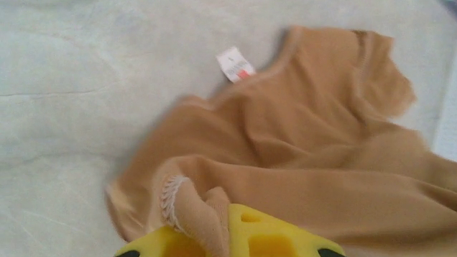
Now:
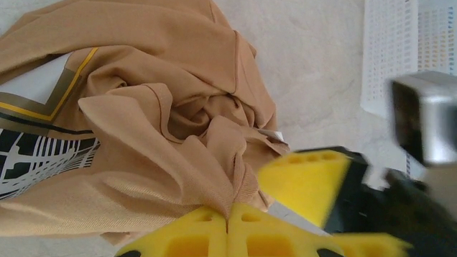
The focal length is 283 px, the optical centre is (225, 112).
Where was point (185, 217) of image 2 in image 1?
moved
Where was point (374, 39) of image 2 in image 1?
[456, 107]
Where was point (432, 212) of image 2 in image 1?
out of view
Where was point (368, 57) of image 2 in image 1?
[444, 124]
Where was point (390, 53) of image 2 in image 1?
out of view
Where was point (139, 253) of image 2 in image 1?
on the gripper
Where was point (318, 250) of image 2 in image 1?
on the gripper
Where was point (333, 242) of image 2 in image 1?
on the gripper
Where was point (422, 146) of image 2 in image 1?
out of view
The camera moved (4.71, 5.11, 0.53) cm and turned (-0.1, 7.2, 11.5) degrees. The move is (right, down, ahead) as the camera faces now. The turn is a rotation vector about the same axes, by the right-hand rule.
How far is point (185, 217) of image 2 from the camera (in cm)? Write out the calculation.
Match in image 1: it moved, so can't triangulate
Depth ≈ 7.9 cm
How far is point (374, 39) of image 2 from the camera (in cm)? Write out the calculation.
Match in image 1: (456, 107)
Lens distortion: small
With the camera's turn undone = (456, 107) rotated by (0.1, -7.2, -11.5) degrees = (397, 68)
Shift in y = 68 - 39 = 29 px
Pixels from centre = 68 - 112 = -44 px
Depth = (focal length · move down - pixels from centre · move ahead) / shift = (283 · 5.11 - (-44) · 0.53) / 29 = (1446.13 - (-23.32)) / 29 = 1469.45 / 29 = 50.7 cm
